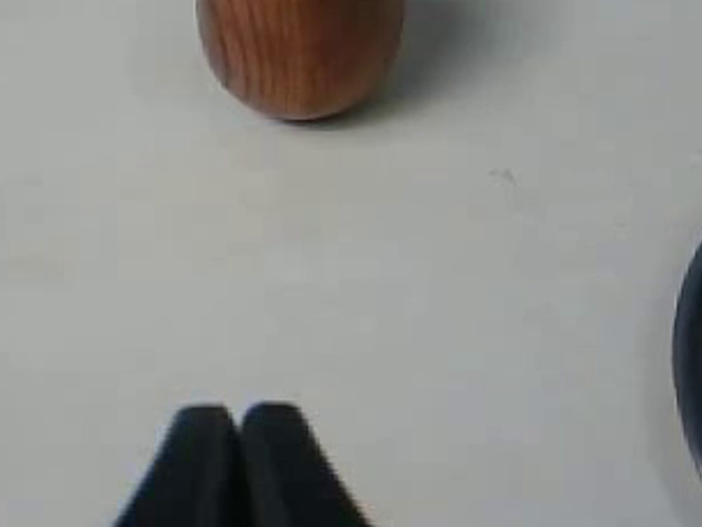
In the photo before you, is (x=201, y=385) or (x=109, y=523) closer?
(x=109, y=523)

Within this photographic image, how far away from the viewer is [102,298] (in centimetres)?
38.2

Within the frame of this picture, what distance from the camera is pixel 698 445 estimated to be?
355mm

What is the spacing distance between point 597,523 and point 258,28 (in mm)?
186

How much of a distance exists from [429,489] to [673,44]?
210 millimetres

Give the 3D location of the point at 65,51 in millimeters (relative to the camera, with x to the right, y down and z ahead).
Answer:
(-113, -84, 437)

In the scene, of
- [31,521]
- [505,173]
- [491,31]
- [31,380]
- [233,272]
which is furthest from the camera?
[491,31]

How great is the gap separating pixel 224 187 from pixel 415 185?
0.070m

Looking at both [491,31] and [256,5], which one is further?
[491,31]

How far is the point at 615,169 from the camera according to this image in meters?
0.426

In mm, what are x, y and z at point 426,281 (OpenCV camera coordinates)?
(26, 6, 396)

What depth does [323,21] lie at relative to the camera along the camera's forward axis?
367 mm

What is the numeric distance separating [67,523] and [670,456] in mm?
187

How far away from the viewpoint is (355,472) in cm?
36.0

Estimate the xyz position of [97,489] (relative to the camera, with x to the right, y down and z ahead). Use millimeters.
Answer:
(-78, 70, 349)

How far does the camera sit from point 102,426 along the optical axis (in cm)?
36.0

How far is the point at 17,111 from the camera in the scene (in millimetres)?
420

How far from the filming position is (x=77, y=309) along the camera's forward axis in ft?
1.246

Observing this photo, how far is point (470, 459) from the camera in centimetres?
36.5

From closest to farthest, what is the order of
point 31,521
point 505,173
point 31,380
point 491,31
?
point 31,521, point 31,380, point 505,173, point 491,31

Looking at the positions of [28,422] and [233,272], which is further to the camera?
[233,272]
